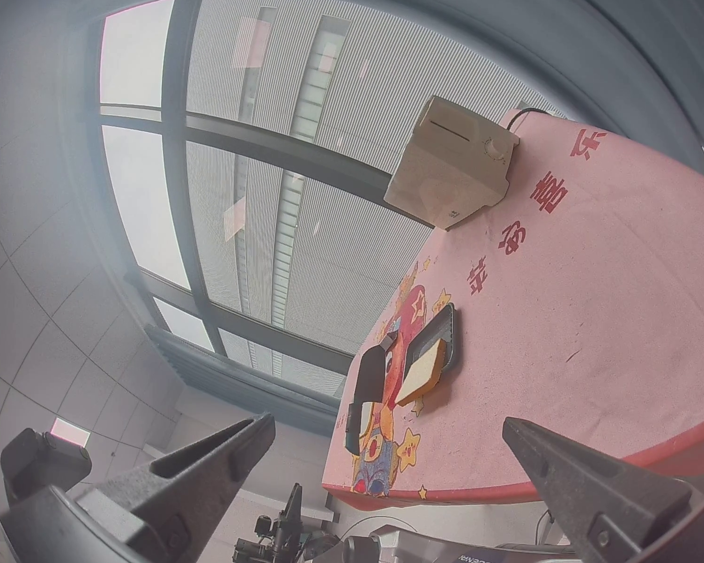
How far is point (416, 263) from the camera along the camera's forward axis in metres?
0.674

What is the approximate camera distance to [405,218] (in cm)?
99.4

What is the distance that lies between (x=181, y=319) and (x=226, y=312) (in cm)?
78.0

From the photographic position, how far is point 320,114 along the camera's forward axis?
0.776m

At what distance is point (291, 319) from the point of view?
5.778 feet

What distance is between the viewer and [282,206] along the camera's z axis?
113.4 centimetres

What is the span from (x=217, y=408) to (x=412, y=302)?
410.5 centimetres

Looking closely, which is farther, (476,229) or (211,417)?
(211,417)

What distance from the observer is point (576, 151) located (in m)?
0.173

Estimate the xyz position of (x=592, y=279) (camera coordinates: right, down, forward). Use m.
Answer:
(0.175, -0.005, 0.126)

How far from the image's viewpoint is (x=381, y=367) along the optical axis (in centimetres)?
56.6

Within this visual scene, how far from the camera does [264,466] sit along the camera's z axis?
298.0 centimetres

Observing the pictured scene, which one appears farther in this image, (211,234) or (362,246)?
(211,234)

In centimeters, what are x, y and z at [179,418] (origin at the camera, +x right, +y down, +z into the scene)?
(-278.9, 204.3, 309.6)

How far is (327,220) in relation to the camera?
1121mm

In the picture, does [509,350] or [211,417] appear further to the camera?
[211,417]

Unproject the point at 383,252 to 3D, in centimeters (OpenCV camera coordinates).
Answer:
(14.8, -14.1, 115.2)

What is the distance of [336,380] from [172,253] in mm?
1766

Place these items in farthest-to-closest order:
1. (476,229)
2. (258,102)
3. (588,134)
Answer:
(258,102) > (476,229) > (588,134)

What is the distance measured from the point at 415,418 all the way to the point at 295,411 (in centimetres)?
263.7

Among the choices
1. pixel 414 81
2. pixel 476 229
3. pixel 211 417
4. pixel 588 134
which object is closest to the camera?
pixel 588 134

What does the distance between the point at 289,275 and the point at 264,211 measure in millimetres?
418

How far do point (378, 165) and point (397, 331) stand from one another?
0.608 m
